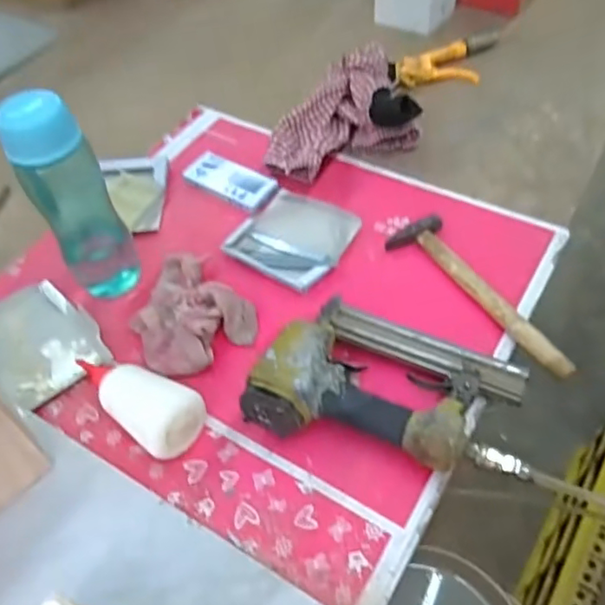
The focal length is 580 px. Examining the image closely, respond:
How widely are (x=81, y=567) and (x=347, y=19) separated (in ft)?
3.148

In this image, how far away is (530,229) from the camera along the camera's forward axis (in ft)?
2.283

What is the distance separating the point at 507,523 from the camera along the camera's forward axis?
1147 mm

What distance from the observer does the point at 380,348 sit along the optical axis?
1.884 ft

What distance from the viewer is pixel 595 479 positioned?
3.046 feet

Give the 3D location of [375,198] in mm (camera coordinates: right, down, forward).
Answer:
(96, -137, 758)

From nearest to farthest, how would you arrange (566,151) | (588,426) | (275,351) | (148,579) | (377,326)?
(148,579) < (275,351) < (377,326) < (566,151) < (588,426)

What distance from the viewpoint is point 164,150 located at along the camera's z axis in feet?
2.712

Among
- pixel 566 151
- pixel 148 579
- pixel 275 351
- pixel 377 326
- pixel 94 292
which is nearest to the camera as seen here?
pixel 148 579

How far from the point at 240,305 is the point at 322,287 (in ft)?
0.328

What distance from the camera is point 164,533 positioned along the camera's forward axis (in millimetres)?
487

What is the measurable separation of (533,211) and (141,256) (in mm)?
484

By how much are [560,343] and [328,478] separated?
3.356 ft

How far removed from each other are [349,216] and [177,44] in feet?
1.954

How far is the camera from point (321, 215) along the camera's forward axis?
713 mm

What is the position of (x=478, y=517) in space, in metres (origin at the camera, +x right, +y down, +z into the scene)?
(0.352, 0.428, 1.157)

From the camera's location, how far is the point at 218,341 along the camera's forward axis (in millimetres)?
615

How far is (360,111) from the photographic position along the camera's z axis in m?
0.798

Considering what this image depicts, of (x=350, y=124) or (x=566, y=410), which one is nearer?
(x=350, y=124)

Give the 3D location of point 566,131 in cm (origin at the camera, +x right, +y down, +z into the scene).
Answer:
(36.6, -23.8, 80.4)

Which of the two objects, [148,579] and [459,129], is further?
[459,129]

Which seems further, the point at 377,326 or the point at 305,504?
the point at 377,326

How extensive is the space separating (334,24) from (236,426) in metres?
0.798
